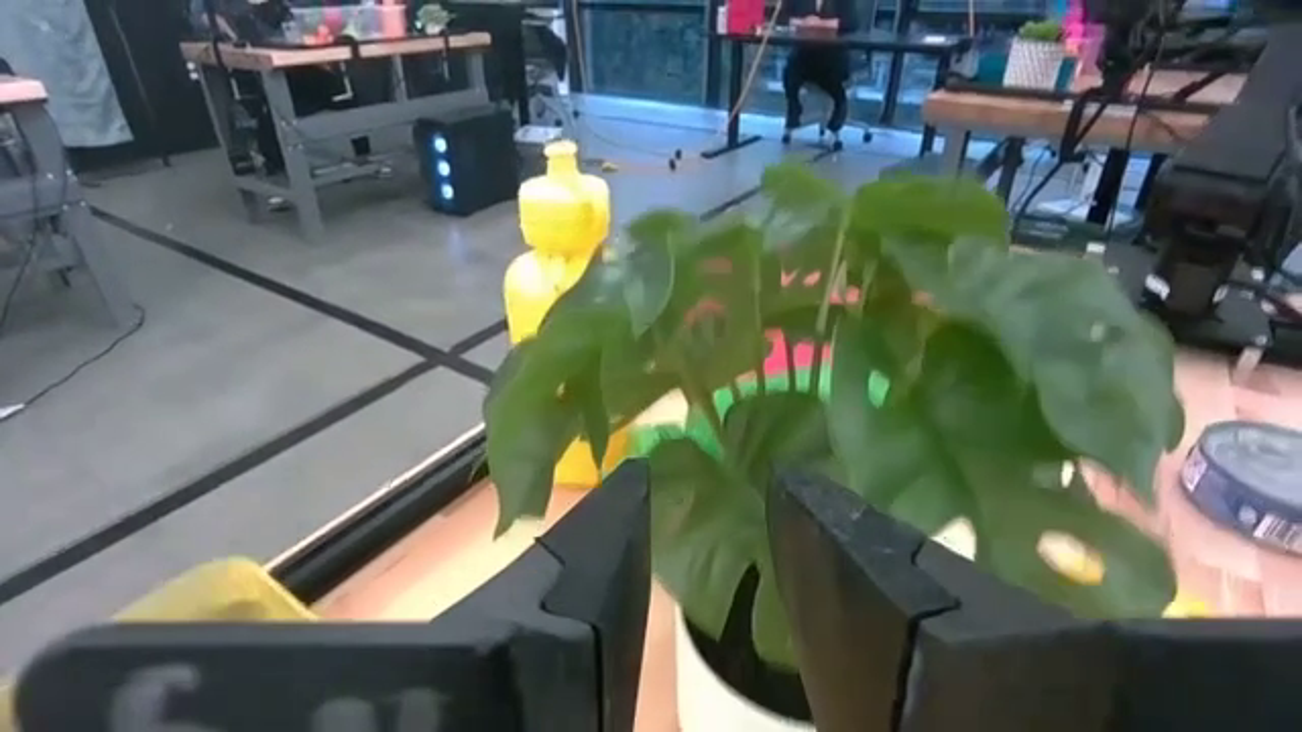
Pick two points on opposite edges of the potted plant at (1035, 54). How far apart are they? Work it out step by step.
Physical size ≈ 12.9 cm
Edges: (1012, 49), (1063, 61)
Size in pixels = √((1063 - 1012)² + (61 - 49)²) = 52 px
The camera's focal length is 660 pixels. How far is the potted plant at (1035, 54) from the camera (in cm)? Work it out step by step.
Depth = focal length × physical size / size in pixels = 660 × 12.9 / 52 = 163.7 cm
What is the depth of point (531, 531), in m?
0.380
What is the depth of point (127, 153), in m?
3.940
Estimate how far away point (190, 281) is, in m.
2.847
